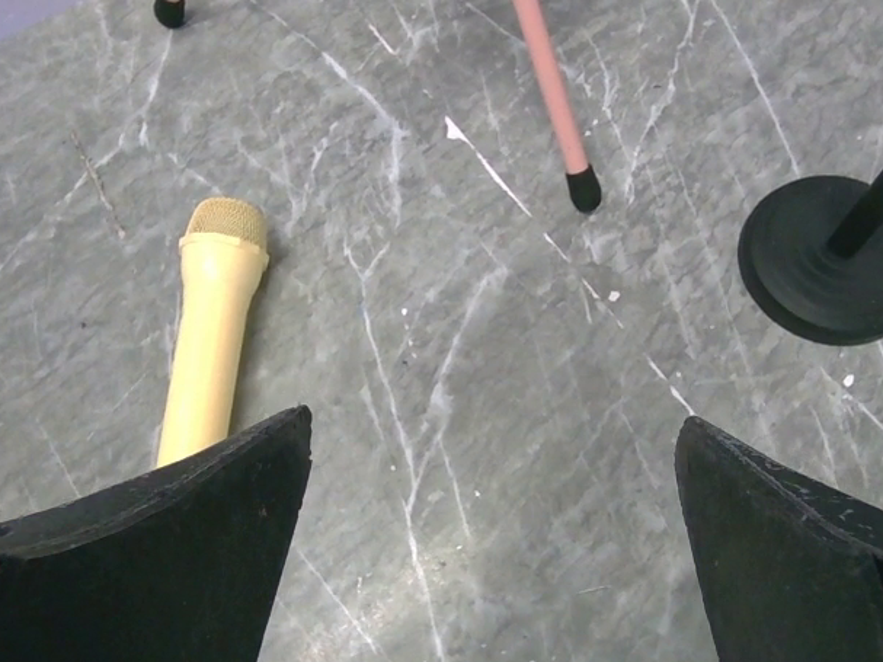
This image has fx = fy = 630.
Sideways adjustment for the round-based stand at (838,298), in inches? right by 7.4
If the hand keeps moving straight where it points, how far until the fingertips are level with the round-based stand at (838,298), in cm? 17.2
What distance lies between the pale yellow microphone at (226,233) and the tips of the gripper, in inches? 10.8
